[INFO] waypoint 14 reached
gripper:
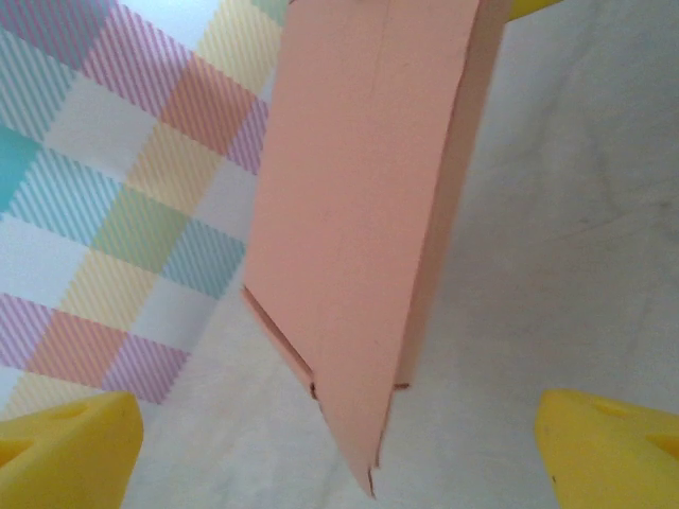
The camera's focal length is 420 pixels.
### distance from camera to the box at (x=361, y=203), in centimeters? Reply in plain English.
12.1 centimeters, roughly.

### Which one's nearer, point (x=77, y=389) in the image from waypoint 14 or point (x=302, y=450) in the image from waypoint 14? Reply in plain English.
Point (x=302, y=450) in the image from waypoint 14 is the nearer one.

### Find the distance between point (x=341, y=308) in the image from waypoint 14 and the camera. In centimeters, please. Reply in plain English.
Roughly 12.6 centimeters from the viewpoint.

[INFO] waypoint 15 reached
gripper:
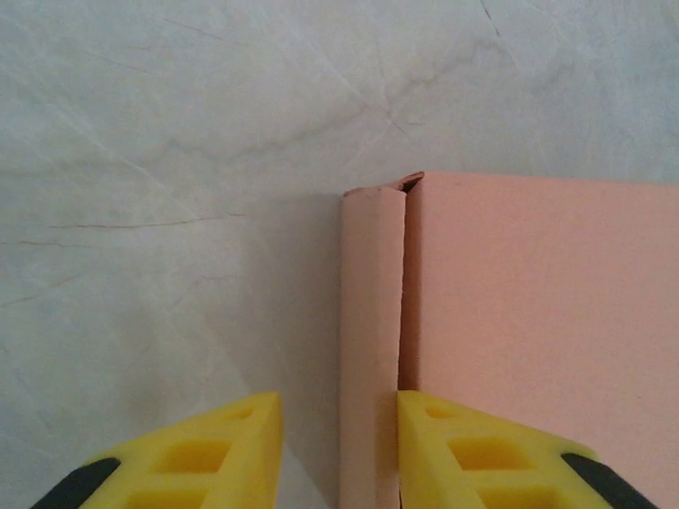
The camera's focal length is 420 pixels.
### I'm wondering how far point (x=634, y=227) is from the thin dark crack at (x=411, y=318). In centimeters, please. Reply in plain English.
7.4 centimeters

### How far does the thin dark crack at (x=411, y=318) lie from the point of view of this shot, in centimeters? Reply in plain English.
Maybe 9.8 centimeters.

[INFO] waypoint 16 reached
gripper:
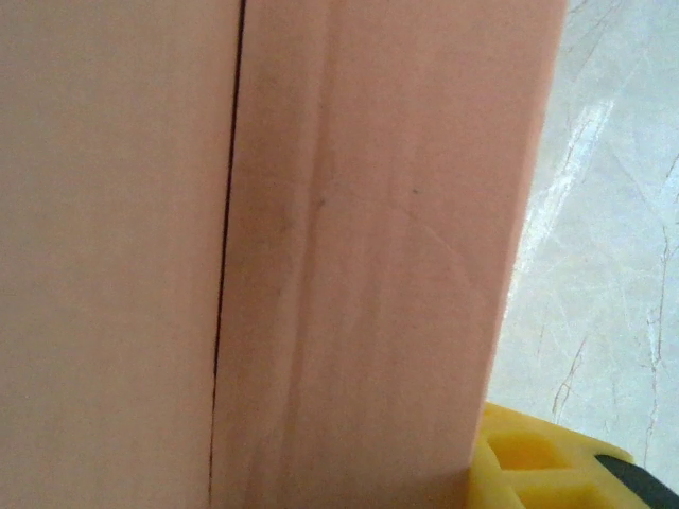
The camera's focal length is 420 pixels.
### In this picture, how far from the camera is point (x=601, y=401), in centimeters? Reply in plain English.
Around 16.5 centimeters.

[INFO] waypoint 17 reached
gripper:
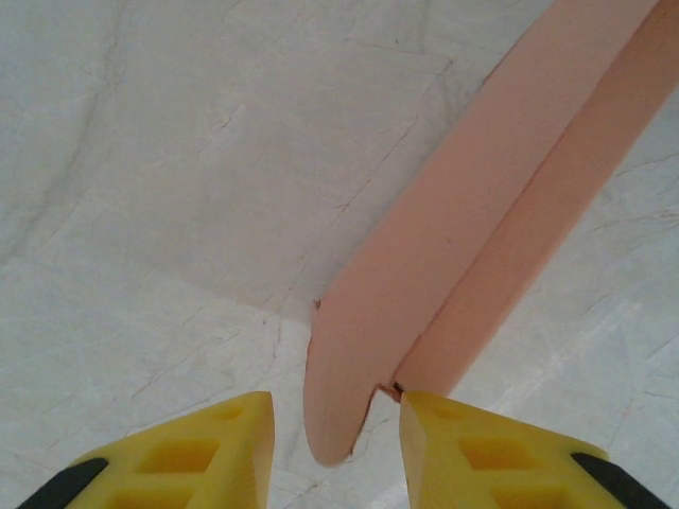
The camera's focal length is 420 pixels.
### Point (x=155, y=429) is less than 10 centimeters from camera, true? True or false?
true

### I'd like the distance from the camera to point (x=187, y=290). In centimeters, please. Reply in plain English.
That's 22.4 centimeters.

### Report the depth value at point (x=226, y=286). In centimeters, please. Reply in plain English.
22.4 centimeters from the camera.

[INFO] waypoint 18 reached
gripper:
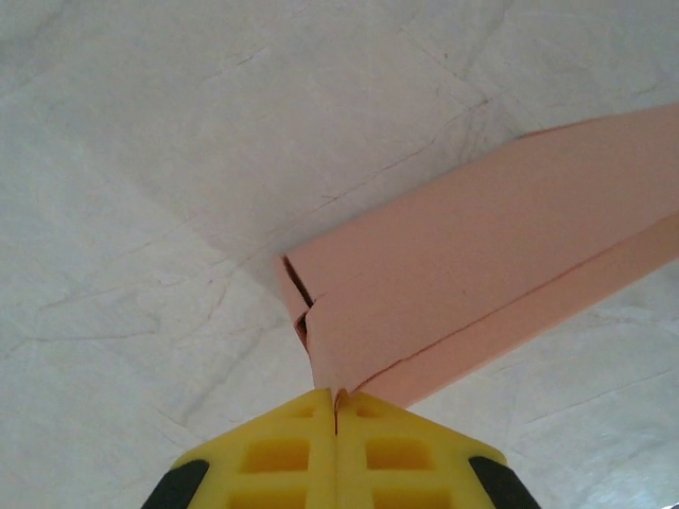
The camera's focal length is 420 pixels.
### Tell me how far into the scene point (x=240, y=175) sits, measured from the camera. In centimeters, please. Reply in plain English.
I'd say 20.8 centimeters.

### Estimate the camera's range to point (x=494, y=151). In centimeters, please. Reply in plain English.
Point (x=494, y=151) sits about 21.7 centimeters away.

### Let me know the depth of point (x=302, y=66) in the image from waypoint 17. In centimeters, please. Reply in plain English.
It's roughly 22.8 centimeters from the lens.

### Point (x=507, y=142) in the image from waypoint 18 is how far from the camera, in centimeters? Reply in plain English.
Close to 22.3 centimeters.

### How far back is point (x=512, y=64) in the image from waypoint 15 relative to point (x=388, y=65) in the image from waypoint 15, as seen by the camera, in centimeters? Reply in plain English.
It's 3.7 centimeters deeper.

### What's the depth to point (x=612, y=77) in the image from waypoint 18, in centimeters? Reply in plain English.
Around 23.0 centimeters.

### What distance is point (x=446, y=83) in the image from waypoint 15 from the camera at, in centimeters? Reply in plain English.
That's 14.8 centimeters.

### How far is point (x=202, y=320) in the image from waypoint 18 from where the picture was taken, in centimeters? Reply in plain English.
It's 21.3 centimeters away.

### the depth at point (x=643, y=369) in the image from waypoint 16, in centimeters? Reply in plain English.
Approximately 16.4 centimeters.

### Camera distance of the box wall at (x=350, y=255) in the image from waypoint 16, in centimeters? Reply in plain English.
Approximately 5.3 centimeters.

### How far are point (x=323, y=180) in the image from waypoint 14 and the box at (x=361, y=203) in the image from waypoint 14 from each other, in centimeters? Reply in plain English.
~2.9 centimeters

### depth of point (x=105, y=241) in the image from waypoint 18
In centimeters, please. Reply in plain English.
Its depth is about 20.3 centimeters.

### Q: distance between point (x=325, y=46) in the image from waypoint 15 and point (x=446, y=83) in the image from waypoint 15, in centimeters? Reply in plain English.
Best guess: 5.1 centimeters.

